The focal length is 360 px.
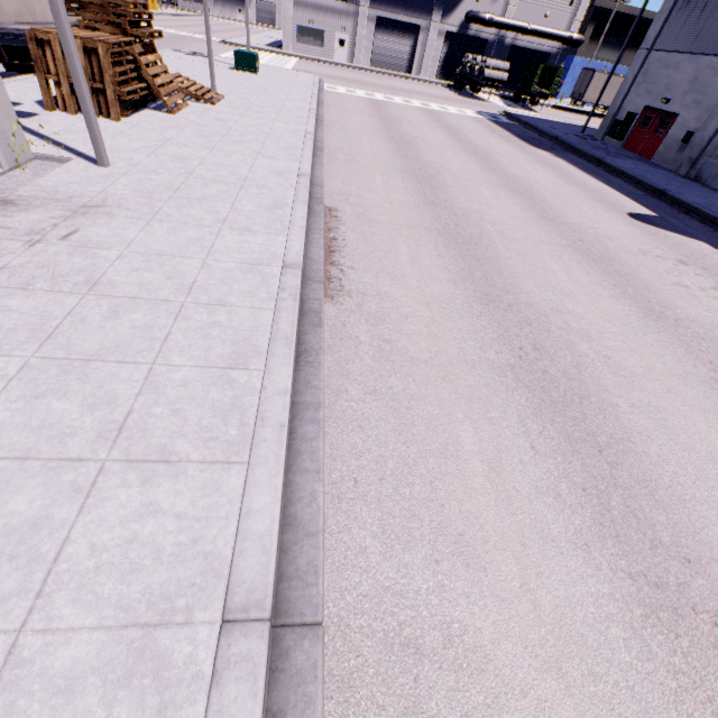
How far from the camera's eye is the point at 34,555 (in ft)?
8.65

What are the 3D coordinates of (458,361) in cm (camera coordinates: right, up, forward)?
(150, -4, 543)

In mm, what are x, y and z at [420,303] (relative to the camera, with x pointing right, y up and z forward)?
(1102, 1001, 6473)

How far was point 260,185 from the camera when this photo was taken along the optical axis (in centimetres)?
880

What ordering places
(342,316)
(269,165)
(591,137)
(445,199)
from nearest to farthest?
1. (342,316)
2. (269,165)
3. (445,199)
4. (591,137)

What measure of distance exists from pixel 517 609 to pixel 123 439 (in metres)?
3.88

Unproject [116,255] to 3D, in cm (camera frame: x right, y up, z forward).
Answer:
(-382, 163, 564)

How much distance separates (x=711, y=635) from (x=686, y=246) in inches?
488

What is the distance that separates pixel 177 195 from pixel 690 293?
39.5 ft

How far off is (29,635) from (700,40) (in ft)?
107

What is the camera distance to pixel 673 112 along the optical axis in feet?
67.4

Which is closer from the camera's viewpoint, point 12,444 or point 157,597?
point 157,597

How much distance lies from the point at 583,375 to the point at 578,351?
621mm

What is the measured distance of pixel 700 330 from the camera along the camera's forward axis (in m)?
7.36

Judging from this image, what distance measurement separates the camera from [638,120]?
22.7m

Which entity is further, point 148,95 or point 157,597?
point 148,95

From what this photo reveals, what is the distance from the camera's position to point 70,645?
232 centimetres

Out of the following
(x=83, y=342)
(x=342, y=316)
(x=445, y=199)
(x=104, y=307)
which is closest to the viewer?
(x=83, y=342)

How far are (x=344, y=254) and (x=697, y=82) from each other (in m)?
25.3

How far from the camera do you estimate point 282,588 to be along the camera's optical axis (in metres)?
2.89

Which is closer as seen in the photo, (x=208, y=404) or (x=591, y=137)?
(x=208, y=404)

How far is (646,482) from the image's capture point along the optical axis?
14.1 ft

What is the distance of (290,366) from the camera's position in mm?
4418
